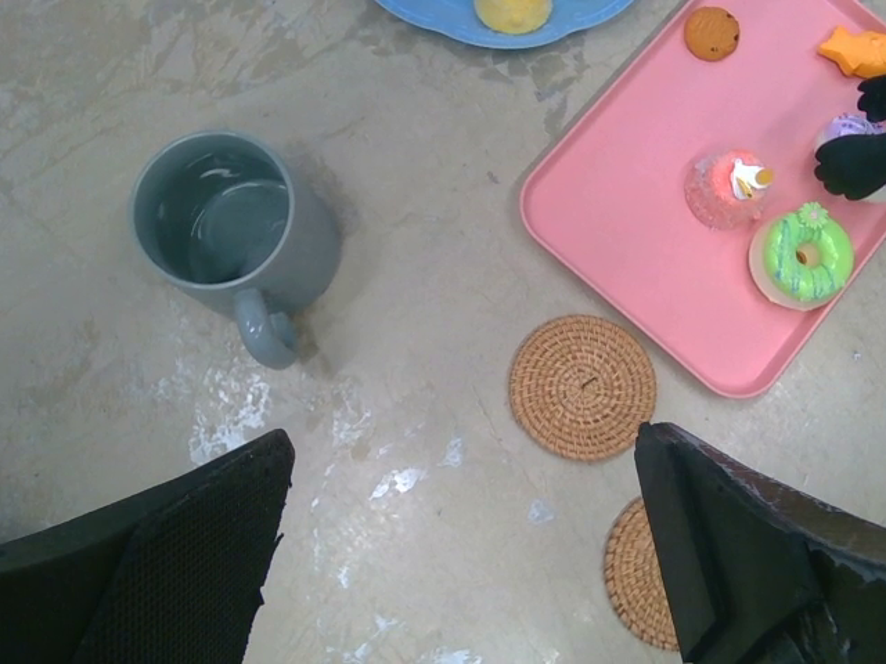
(1) How far is the green doughnut at pixel 807,241 to the grey-green mug at pixel 237,231 in millimeters? Digits only.
Solution: 384
(2) Can you estimate how wide the green doughnut actually is in millimeters? Digits only.
Solution: 61
(3) narrower than 30 millimeters, the pink cupcake at pixel 730,179?
Solution: No
(4) Please report the distance between the lens and the pink cupcake at pixel 730,179. In millimeters, please. Digits only.
Solution: 402
(5) How far from the pink tray at pixel 688,107 is the pink cupcake at pixel 730,179 in millimeters? Digits only.
Solution: 74
